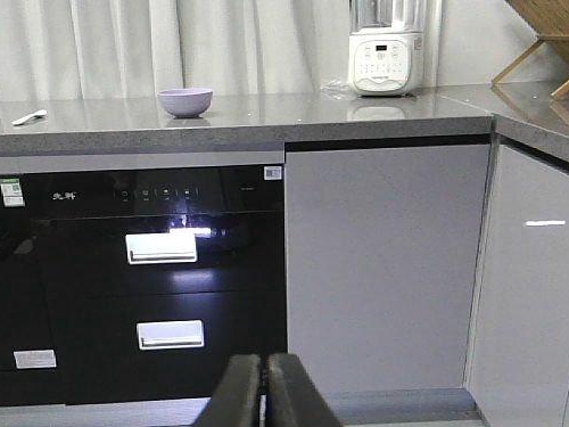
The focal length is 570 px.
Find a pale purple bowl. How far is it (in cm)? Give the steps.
Pixel: (191, 101)
Endpoints: (161, 102), (209, 102)
Apparent size = 209 − 161 = 48 px
Actual size ≈ 11.4 cm
Depth = focal length × actual size ÷ apparent size = 570 × 11.4 ÷ 48 = 135.4 cm
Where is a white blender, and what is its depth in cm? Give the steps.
Pixel: (386, 37)
Endpoints: (349, 46), (422, 48)
Apparent size = √((422 − 349)² + (48 − 46)²) = 73 px
Actual size ≈ 19.4 cm
Depth = focal length × actual size ÷ apparent size = 570 × 19.4 ÷ 73 = 151.5 cm
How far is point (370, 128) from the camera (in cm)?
122.6
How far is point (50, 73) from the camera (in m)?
1.782
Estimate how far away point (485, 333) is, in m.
1.349
